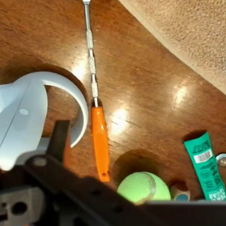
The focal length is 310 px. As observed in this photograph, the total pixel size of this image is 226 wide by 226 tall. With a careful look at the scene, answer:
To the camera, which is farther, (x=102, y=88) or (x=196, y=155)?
(x=196, y=155)

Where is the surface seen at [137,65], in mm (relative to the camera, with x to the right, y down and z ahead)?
(26, -52, 342)

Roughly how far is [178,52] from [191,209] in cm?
26.0

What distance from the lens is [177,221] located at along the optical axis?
91 mm

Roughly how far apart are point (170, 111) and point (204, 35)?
0.302 feet

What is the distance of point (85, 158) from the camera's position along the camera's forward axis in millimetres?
393

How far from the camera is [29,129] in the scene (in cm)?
26.4

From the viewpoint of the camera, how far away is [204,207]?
0.322 ft

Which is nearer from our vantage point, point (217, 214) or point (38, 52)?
point (217, 214)

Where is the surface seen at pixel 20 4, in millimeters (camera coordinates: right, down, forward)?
(-94, -109, 308)

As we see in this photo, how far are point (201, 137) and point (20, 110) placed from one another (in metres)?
0.213

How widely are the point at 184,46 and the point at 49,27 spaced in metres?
0.141

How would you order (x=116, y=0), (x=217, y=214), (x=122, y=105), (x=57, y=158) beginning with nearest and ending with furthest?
(x=217, y=214) < (x=57, y=158) < (x=116, y=0) < (x=122, y=105)

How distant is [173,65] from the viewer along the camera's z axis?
1.129ft

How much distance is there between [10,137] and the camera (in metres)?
0.248

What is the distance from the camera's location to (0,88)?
0.306m

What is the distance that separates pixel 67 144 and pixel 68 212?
0.051 metres

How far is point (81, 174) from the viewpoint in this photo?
403 mm

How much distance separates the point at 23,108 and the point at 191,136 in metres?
0.207

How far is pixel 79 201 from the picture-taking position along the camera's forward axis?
0.088 m

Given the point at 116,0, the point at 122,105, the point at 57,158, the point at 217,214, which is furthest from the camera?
the point at 122,105

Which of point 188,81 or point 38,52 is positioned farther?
point 188,81

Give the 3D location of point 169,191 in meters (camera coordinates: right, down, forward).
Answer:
(0.073, 0.101, 0.417)
